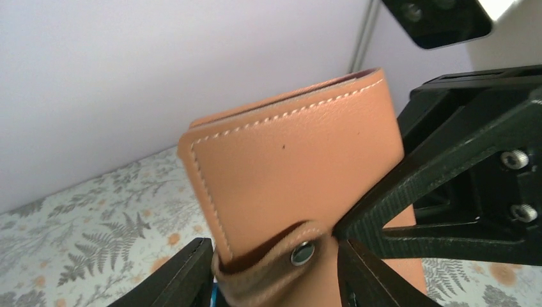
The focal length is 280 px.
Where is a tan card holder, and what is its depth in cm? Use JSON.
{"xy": [287, 157], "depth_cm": 9.2}
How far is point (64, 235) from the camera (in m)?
0.492
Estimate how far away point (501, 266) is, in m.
0.492
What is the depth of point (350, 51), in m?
0.810
